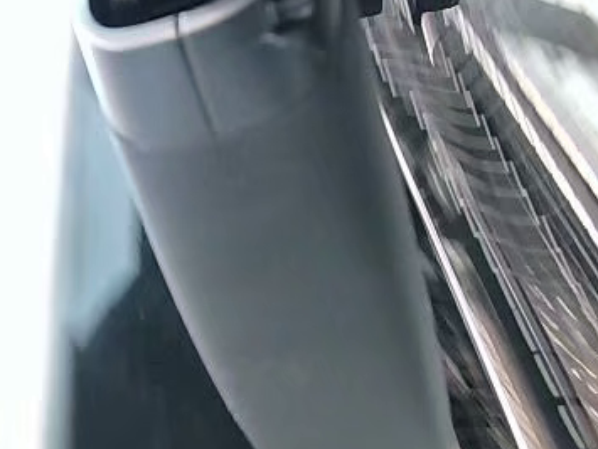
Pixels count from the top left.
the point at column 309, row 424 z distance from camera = 0.081 m
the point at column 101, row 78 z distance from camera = 0.048 m
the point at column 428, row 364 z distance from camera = 0.077 m
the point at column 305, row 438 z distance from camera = 0.082 m
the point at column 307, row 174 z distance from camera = 0.055 m
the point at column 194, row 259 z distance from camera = 0.061 m
